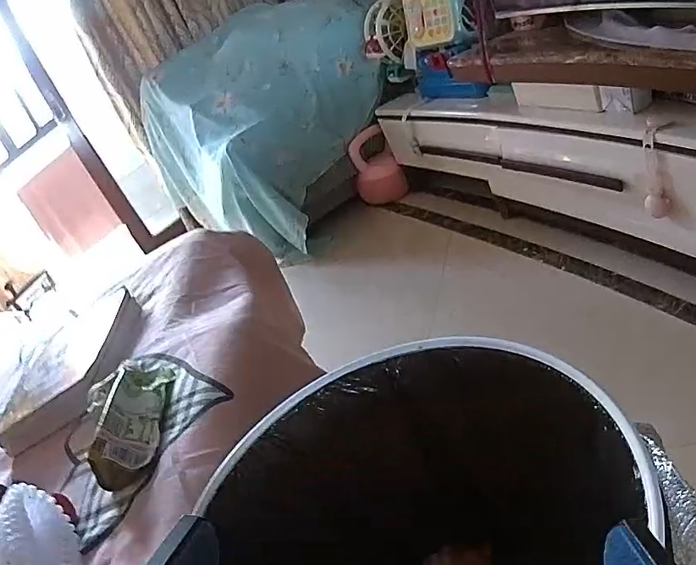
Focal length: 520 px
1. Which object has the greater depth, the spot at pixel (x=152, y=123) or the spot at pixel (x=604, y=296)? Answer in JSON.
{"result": "spot at pixel (x=152, y=123)"}
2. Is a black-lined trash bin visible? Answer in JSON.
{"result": true}
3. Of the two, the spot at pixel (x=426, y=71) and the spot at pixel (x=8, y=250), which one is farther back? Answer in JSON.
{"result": "spot at pixel (x=8, y=250)"}
